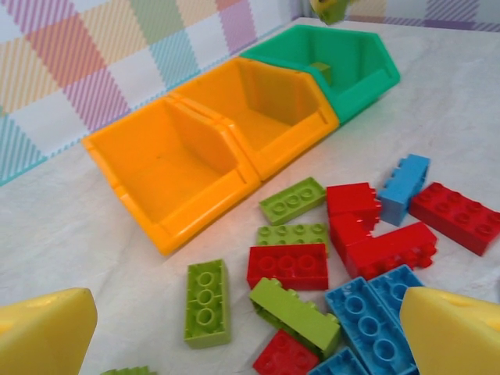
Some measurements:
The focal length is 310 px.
Input: Mirror this picture across its vertical midline: is the blue brick located at (x=376, y=337) now right or left of centre?
Output: left
Input: Would shifting the gripper slightly leftward, as seen by the camera, bring it nearer to the small green brick located at (x=305, y=195)?
Output: no
Input: Moving your eyes downward from the top of the picture, which do you hit first: the small green brick located at (x=305, y=195) or the blue brick located at (x=376, y=337)?
Output: the small green brick
